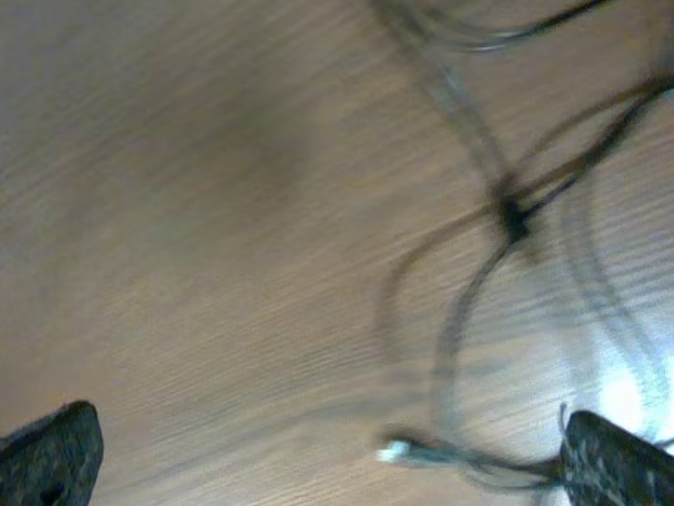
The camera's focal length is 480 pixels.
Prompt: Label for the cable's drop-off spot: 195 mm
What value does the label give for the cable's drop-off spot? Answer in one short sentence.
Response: The label gives 195 mm.

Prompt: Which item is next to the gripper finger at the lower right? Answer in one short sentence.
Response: A thin dark cable is next to the lower-right gripper finger.

Prompt: Estimate the distance between the camera and the surface at (244, 126). Give it in centimetres.
Response: 23.1cm

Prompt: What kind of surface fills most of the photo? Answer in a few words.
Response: A brown wood-grain surface

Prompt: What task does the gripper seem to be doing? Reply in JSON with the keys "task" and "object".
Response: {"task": "handling or untangling", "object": "dark cable"}

